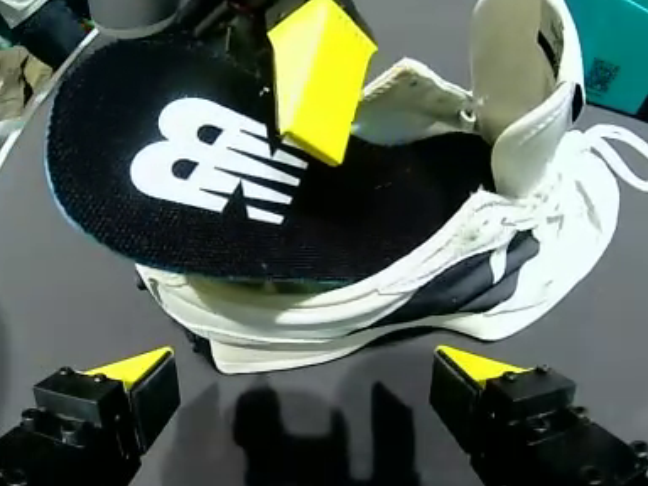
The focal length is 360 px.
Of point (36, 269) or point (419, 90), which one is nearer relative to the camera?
point (419, 90)

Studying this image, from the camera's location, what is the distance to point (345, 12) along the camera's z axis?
0.285 feet

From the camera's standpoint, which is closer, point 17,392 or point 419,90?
point 419,90

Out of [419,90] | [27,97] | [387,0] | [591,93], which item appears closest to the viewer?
[419,90]

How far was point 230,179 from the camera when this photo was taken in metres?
0.074

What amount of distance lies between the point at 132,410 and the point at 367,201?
9.2cm

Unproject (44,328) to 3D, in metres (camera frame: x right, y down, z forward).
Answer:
(-0.198, 0.064, 0.193)

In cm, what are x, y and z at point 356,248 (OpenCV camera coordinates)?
(0.9, 0.2, 10.2)

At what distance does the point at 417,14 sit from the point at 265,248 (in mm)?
431

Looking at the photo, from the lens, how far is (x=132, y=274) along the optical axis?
0.705 feet

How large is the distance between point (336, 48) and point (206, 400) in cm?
18.2

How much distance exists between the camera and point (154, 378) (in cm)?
9.1

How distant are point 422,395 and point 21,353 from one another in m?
0.274

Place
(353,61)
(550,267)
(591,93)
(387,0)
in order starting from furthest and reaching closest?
(387,0)
(591,93)
(550,267)
(353,61)

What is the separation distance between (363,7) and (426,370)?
412 millimetres

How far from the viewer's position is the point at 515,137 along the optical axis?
0.268 feet

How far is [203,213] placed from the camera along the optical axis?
0.224 feet

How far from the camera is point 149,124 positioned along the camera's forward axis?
0.062m

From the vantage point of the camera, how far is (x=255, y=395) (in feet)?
0.593

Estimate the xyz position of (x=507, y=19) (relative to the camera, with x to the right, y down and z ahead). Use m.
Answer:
(0.062, -0.073, 0.091)

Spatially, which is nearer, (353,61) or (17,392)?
(353,61)

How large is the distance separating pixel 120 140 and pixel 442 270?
0.340 ft

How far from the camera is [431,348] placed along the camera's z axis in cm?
19.2
